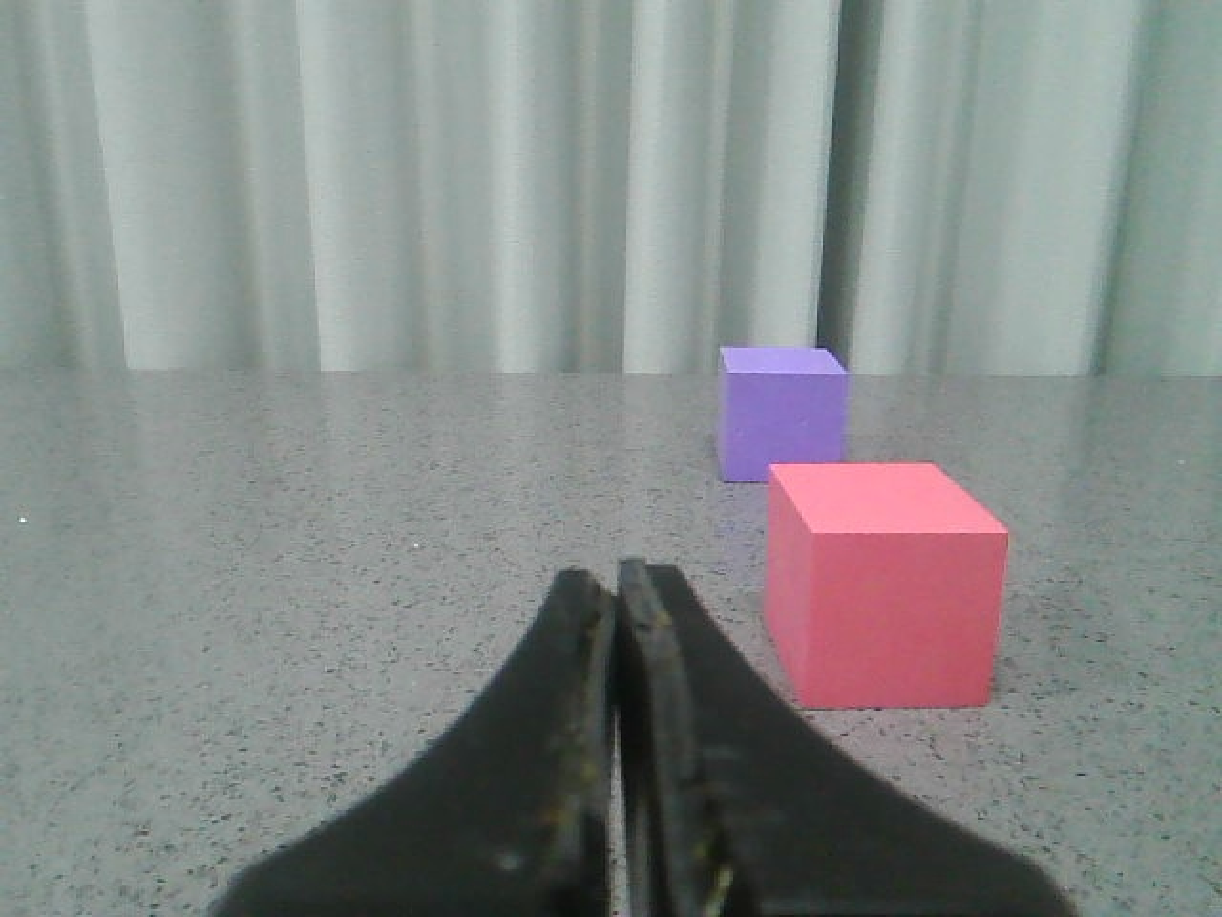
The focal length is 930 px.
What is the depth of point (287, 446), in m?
0.542
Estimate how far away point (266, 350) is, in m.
0.733
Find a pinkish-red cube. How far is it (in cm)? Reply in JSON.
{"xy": [884, 553], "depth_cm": 28.2}
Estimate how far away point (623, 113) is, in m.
0.677
